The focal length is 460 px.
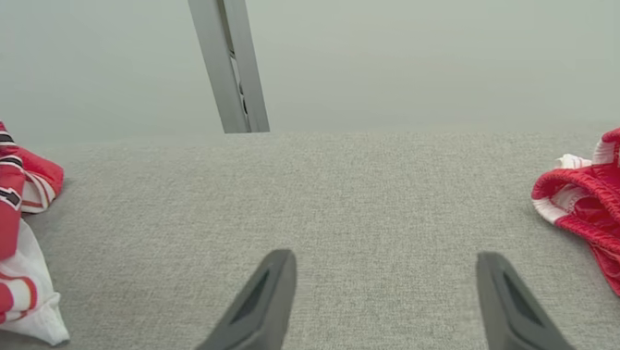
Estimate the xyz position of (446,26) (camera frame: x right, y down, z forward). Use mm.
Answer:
(202, -218, 677)

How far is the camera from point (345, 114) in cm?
76.3

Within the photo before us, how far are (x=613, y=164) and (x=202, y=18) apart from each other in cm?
60.3

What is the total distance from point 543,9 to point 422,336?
0.61 meters

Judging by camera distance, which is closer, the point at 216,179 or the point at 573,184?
the point at 573,184

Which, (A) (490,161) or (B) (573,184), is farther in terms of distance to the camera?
(A) (490,161)

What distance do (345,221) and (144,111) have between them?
595 mm

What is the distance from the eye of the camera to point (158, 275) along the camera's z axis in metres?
0.27

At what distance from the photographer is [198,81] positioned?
2.499ft

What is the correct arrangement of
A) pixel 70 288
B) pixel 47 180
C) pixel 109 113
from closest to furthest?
1. pixel 70 288
2. pixel 47 180
3. pixel 109 113

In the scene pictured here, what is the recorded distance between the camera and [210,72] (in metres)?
0.76

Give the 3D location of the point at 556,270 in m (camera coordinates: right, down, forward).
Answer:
(0.136, 0.052, 0.232)

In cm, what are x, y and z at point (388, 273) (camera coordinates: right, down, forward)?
(4.4, 5.5, 24.7)

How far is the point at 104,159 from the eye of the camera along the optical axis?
43.4cm

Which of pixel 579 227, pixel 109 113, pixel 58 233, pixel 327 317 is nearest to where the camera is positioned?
pixel 327 317

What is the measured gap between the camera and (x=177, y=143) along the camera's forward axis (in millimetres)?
457

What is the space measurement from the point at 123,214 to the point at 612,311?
12.18 inches

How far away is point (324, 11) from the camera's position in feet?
2.27

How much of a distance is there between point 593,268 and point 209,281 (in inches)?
8.44

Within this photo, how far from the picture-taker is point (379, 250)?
10.42 inches

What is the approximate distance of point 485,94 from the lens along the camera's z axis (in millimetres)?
718

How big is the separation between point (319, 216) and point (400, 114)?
0.49 m

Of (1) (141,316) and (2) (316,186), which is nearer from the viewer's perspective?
(1) (141,316)
